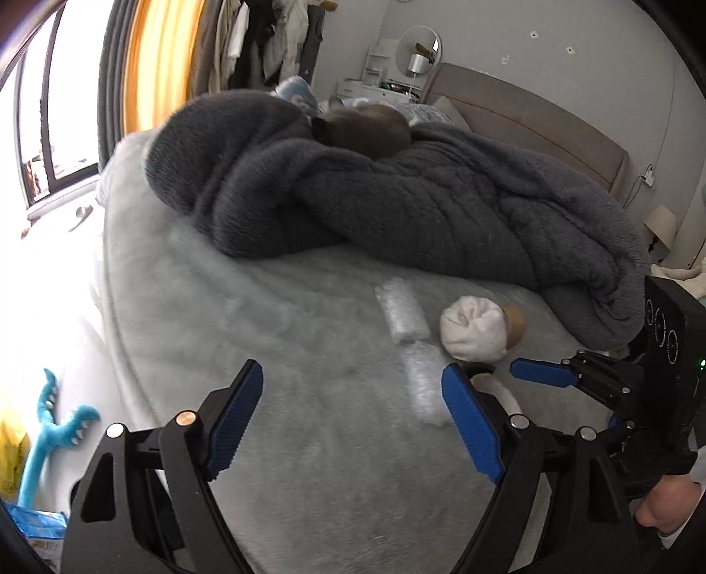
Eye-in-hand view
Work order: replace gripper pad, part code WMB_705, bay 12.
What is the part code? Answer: WMB_705
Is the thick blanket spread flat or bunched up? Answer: It is bunched up across the bed.
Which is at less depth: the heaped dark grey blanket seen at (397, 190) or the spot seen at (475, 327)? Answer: Between the heaped dark grey blanket seen at (397, 190) and the spot seen at (475, 327), the one more in the foreground is the spot seen at (475, 327).
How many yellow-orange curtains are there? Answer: One.
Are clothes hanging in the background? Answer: Yes, near the curtains.
